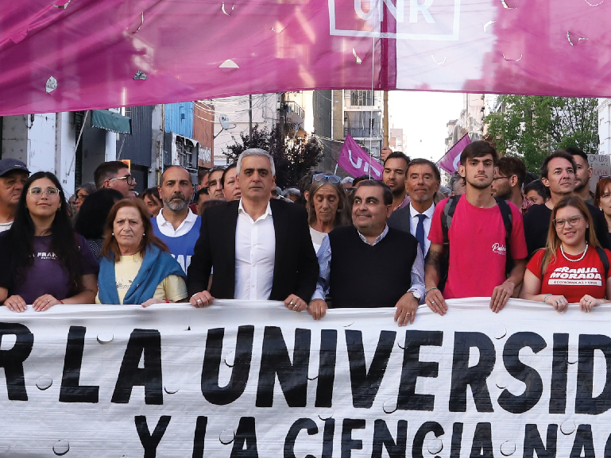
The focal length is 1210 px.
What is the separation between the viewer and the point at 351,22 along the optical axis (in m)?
6.14

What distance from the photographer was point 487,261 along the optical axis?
6428mm

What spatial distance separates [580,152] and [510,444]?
2.46 m

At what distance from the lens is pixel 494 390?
19.1 feet

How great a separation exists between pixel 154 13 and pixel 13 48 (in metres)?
0.70

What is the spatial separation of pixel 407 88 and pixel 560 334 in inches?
57.4

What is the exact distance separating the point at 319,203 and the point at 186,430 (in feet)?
5.56

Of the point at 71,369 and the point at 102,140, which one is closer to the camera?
the point at 71,369

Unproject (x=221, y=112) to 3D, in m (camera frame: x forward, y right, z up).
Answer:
(68.10, -4.53, 6.49)

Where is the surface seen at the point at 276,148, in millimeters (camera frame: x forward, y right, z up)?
(44775, -1012, 2975)

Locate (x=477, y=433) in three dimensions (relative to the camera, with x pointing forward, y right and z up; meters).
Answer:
(5.79, 0.83, -0.98)

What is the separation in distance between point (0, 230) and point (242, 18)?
165cm

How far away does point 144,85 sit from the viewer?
623 centimetres

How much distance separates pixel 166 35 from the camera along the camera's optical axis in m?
6.23

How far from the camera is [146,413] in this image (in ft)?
19.8

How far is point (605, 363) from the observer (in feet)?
19.0

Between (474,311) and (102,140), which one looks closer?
(474,311)

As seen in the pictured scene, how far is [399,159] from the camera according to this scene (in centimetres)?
834

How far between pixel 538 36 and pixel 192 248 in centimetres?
232

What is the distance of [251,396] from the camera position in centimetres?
598

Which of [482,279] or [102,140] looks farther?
[102,140]
